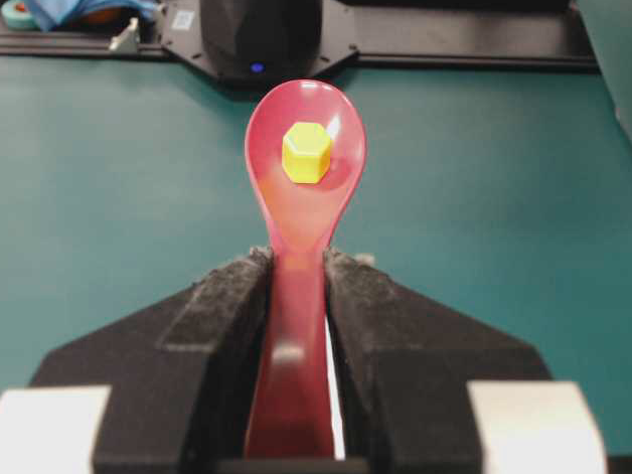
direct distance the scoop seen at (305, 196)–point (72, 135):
45.4 centimetres
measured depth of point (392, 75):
69.4 centimetres
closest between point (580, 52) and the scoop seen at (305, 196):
the scoop seen at (305, 196)
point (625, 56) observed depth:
65.4 centimetres
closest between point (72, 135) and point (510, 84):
point (72, 135)
